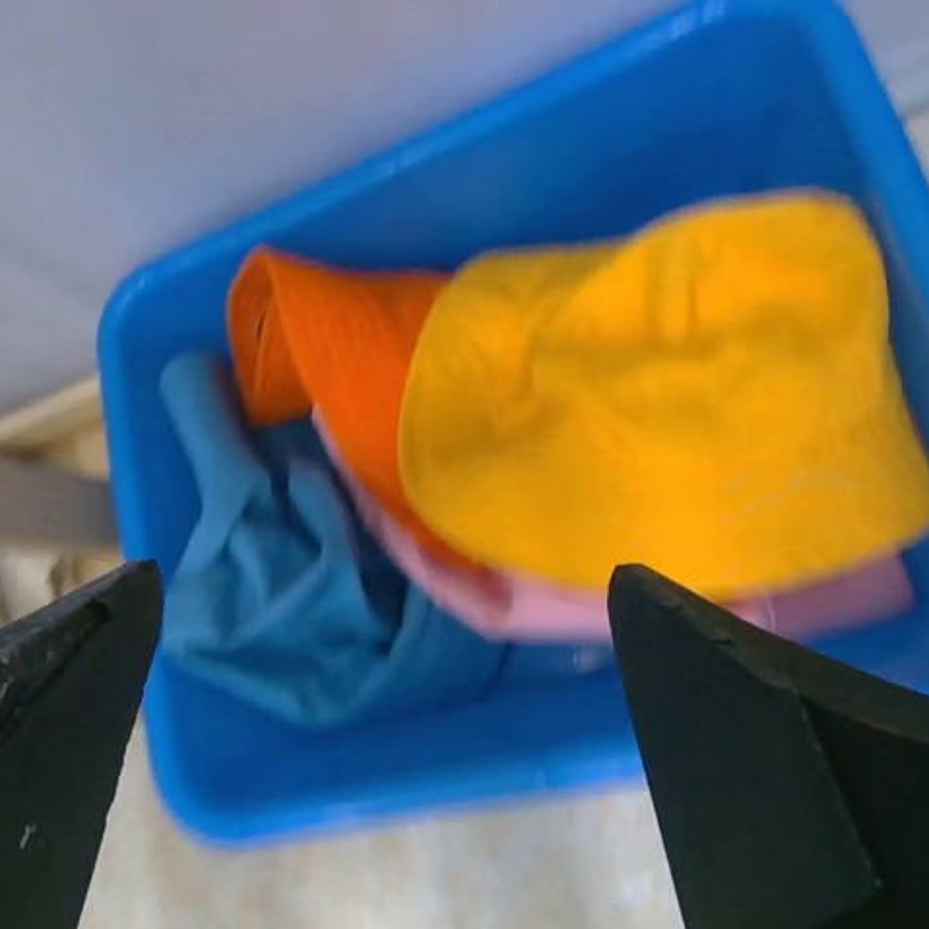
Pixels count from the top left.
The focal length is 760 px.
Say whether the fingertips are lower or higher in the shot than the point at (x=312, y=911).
The fingertips are higher in the shot.
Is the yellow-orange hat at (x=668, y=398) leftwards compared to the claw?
No
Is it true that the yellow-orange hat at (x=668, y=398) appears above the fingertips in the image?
Yes.
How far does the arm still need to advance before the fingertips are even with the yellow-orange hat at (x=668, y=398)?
Around 14.1 centimetres forward.
